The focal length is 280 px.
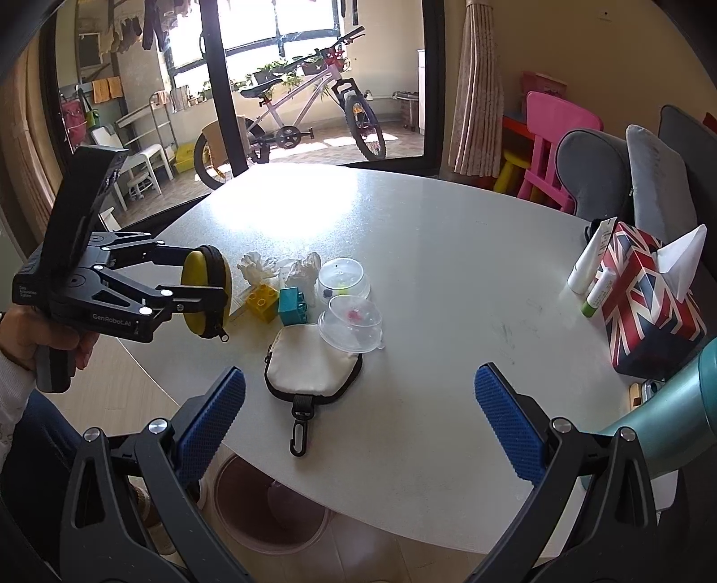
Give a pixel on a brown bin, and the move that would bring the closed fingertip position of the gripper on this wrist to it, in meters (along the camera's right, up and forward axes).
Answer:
(264, 506), offset (-0.212, -0.447, 0.321)

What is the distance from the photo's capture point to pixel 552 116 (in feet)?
2.21

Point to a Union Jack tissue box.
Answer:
(645, 296)

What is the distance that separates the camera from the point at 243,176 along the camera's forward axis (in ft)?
2.01

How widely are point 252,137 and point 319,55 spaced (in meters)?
0.66

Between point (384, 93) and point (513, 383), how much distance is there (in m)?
2.85

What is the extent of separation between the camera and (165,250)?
20.3cm

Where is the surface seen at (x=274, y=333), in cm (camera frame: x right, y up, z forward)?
(-8.7, -4.4, 27.3)

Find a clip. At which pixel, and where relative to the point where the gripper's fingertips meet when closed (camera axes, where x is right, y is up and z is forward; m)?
(300, 430), offset (-0.049, -0.076, 0.071)

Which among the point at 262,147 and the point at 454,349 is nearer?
the point at 454,349

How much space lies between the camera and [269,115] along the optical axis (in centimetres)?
132.3

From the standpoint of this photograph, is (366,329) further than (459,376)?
Yes

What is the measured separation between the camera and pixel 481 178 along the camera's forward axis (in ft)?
4.26

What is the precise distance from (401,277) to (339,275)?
7.4 cm

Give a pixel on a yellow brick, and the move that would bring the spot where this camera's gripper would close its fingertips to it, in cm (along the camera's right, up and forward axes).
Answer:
[264, 301], offset (-9.9, 2.6, 14.4)

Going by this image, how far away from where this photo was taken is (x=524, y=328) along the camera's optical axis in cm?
25.0

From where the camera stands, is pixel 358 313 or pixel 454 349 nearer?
pixel 454 349

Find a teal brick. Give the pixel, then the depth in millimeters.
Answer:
[293, 306], 256 millimeters

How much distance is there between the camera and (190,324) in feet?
0.64

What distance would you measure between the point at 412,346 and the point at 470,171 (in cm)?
129.8

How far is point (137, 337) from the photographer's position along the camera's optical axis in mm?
123

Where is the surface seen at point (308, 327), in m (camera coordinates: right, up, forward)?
(-0.047, -0.034, 0.254)
